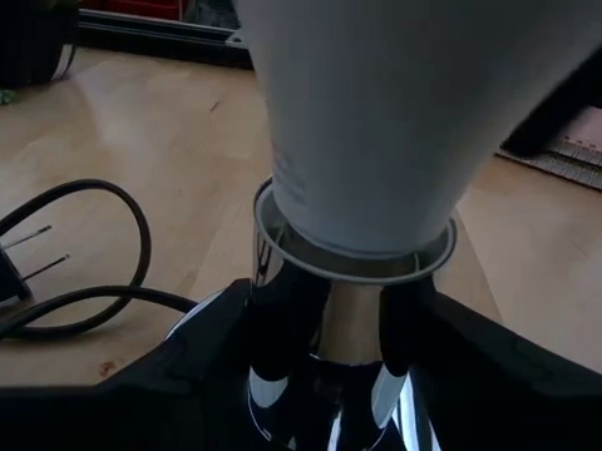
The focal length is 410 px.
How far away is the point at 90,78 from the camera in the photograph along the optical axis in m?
0.333

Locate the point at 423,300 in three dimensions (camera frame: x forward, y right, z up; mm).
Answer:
(90, 27, -16)

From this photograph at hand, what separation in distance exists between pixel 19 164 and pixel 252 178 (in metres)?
0.128

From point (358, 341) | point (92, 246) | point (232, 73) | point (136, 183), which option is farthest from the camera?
point (232, 73)

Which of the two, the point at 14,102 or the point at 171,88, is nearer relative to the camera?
the point at 14,102

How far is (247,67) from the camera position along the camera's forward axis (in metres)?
0.394

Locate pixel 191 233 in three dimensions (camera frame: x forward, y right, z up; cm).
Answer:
(19.0, -5.2, -0.4)

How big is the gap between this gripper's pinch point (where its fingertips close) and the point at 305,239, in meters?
0.036

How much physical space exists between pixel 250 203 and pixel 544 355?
16.8cm

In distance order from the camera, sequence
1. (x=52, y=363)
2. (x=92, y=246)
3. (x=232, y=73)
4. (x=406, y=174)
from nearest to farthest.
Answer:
(x=406, y=174), (x=52, y=363), (x=92, y=246), (x=232, y=73)

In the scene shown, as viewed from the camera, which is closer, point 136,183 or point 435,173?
point 435,173

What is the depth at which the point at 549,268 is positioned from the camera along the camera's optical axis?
0.206 meters

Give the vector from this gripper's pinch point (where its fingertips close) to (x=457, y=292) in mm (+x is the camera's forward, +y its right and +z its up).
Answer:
(73, 62, -10)

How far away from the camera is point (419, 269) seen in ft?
0.263

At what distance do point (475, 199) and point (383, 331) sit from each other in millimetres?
193

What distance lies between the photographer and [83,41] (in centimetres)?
39.2

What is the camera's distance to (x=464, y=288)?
185 mm

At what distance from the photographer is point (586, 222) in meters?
0.246

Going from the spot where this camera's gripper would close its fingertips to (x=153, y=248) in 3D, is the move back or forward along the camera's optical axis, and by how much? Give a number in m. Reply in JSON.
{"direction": "forward", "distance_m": 0.069}

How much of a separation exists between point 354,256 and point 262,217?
0.020 metres

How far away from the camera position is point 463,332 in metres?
0.075

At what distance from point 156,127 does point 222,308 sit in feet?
0.727

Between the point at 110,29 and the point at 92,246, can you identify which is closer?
the point at 92,246

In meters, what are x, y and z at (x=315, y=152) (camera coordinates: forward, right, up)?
(0.063, 0.002, 0.011)

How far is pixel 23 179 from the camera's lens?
0.678ft

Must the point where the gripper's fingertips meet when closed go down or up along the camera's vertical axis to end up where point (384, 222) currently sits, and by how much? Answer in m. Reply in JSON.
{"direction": "up", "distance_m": 0.020}

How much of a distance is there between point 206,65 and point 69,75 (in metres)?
0.121
